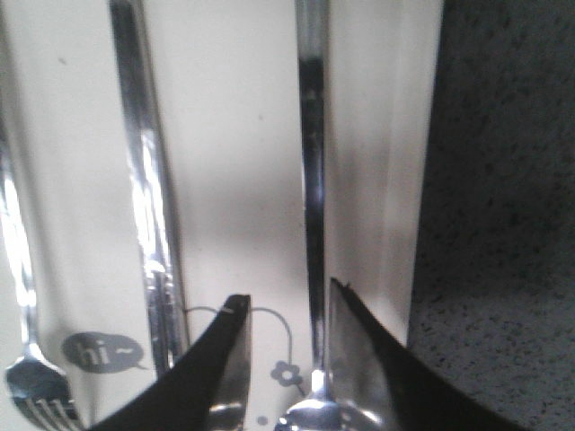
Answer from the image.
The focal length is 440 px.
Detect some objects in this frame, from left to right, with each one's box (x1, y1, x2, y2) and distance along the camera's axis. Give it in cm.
- metal fork: [0, 112, 84, 431]; 15.9 cm
- metal spoon: [275, 0, 343, 431]; 17.0 cm

